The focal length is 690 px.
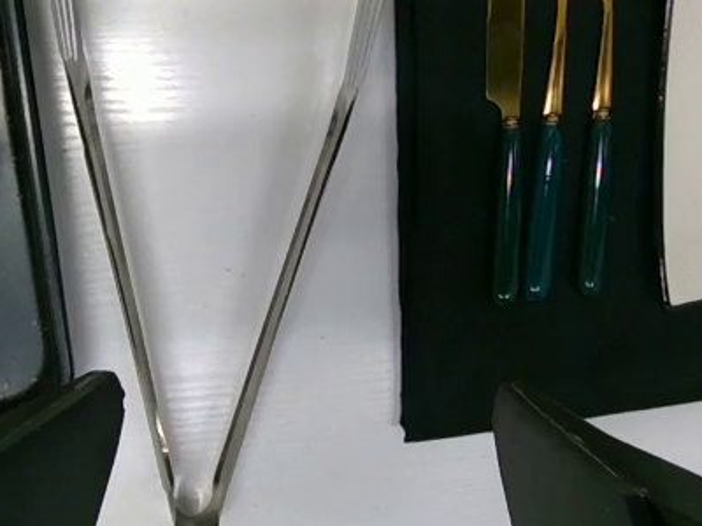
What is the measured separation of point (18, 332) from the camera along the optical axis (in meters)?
0.293

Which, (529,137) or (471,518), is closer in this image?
(529,137)

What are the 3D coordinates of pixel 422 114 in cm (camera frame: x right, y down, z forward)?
(3.0, -6.3, 30.2)

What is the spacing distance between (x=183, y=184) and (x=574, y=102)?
0.175 metres

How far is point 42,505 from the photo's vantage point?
0.108 m

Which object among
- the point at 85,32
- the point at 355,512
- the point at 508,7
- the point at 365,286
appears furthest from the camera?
the point at 355,512

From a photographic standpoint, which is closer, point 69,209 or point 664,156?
point 69,209

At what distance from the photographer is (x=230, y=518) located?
0.339 metres

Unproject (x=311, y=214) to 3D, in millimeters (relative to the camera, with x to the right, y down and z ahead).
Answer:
(-18, -21, 310)

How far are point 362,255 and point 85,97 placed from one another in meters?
0.135

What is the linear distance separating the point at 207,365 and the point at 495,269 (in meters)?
0.140

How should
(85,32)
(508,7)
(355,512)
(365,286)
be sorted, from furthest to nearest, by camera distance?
1. (355,512)
2. (365,286)
3. (508,7)
4. (85,32)

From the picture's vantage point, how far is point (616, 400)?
0.359 meters

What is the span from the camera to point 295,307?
0.319m

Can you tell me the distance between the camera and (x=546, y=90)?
30.8 cm

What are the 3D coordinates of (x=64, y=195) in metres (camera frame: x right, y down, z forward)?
(-0.120, -0.028, 0.286)

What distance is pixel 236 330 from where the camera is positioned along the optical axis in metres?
0.316

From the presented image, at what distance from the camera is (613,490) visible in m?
0.085

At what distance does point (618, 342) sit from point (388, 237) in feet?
0.433

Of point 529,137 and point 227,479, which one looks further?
point 227,479

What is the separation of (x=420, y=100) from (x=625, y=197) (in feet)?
0.357

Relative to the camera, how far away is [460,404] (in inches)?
13.35

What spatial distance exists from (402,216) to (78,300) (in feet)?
0.485
